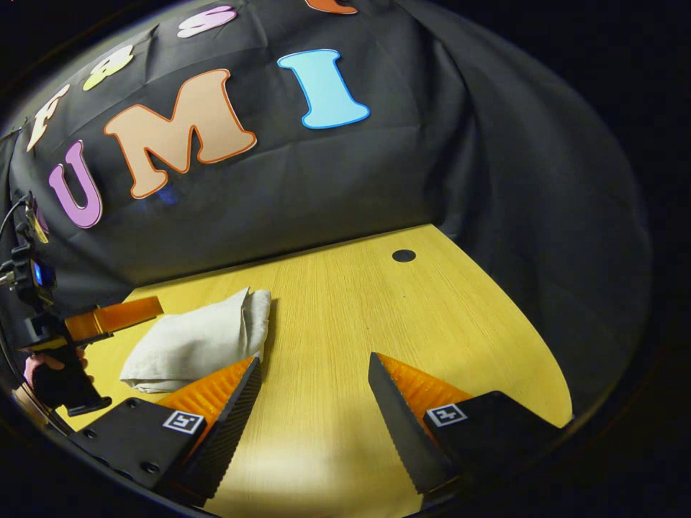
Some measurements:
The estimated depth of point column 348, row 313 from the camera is 0.409 meters.
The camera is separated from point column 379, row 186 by 0.563 meters.
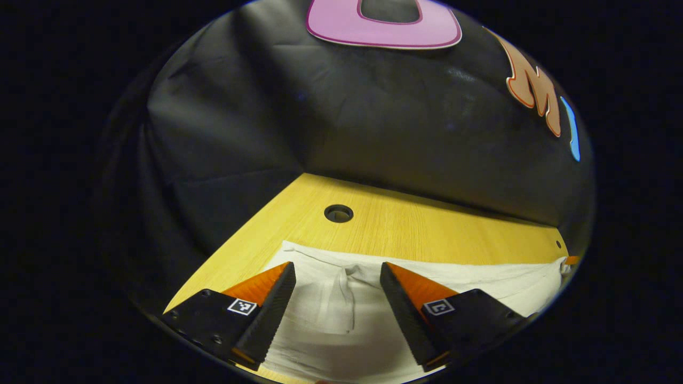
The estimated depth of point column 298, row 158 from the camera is 0.384 meters.
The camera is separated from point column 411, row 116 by 0.246 meters.
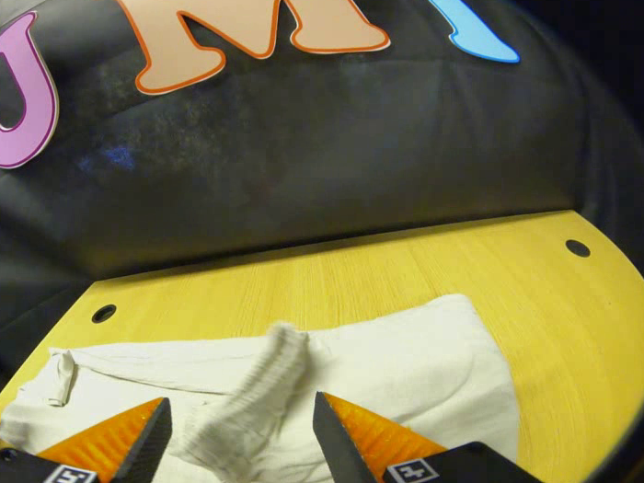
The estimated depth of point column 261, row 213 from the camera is 0.481 meters.
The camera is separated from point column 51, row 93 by 0.259 meters.
